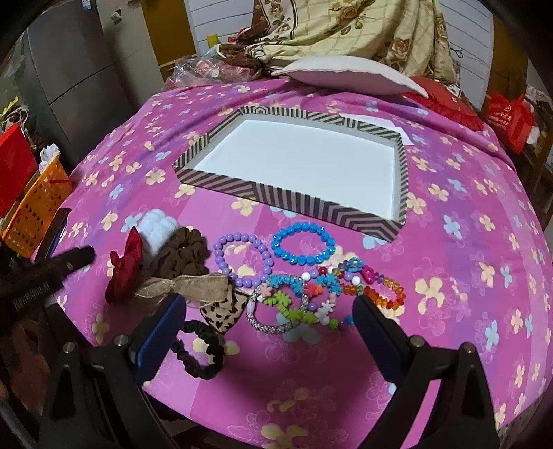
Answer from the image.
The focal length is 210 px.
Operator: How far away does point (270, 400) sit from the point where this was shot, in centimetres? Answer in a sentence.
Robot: The estimated depth of point (270, 400) from the camera is 14.8 cm.
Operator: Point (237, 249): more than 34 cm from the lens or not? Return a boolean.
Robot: False
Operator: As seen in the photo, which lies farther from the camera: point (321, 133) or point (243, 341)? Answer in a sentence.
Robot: Ranking point (321, 133) and point (243, 341) by depth, the farther comes out as point (321, 133).
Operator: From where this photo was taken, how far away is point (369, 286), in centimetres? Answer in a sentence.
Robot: The depth at point (369, 286) is 19.8 cm.
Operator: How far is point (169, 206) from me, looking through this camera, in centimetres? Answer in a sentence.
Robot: Along the camera's viewing axis, point (169, 206) is 29.7 cm out.
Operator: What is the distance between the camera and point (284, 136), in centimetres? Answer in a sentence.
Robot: Point (284, 136) lies at roughly 36.3 cm from the camera.
